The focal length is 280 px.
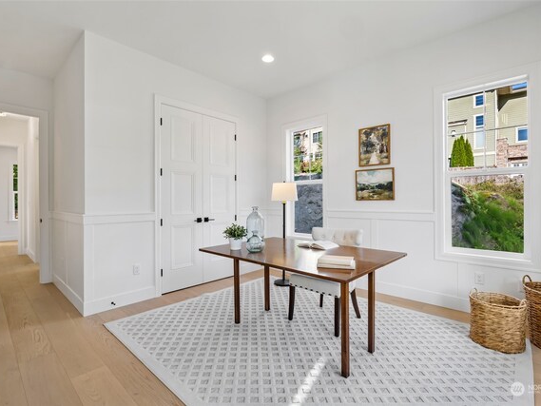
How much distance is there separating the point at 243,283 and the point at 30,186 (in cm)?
480

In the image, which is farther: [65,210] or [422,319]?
[65,210]

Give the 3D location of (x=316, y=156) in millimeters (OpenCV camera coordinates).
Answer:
(687, -697, 4137)

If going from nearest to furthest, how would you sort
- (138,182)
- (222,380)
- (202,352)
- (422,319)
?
(222,380)
(202,352)
(422,319)
(138,182)

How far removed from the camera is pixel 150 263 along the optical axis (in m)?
3.31

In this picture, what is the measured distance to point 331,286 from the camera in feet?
6.78

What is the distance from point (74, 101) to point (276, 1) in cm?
240

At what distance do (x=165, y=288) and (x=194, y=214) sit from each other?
988 millimetres

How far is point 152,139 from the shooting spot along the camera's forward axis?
332 centimetres

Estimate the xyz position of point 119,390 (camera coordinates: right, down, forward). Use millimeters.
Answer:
(-913, 1133, 1700)

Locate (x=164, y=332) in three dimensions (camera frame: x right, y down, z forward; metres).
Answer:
(-0.92, 1.12, 2.42)

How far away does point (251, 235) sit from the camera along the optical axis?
2458 millimetres

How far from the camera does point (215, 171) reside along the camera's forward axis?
402 cm

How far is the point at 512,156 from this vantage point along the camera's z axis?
258 cm

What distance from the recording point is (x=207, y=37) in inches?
114

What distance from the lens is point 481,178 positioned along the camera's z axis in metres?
2.77

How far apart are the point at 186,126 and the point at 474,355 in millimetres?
3741

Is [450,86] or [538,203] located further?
[450,86]

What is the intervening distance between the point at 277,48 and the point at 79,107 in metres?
2.21

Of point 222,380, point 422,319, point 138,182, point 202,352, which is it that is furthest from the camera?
point 138,182

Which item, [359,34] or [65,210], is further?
[65,210]

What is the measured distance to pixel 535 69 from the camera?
7.80ft

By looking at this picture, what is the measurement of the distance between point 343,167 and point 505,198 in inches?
67.8
